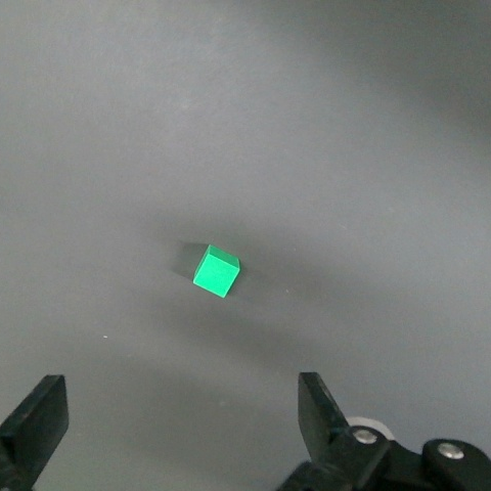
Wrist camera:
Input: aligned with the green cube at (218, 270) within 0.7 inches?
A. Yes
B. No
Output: B
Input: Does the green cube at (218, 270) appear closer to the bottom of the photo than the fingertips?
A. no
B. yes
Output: A
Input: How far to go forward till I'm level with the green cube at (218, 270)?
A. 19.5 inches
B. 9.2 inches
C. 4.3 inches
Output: B
